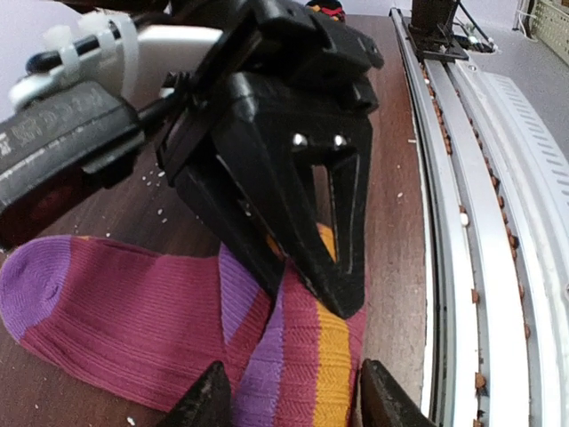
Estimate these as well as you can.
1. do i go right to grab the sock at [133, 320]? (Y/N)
N
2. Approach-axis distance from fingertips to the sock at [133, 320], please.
about 0.03 meters
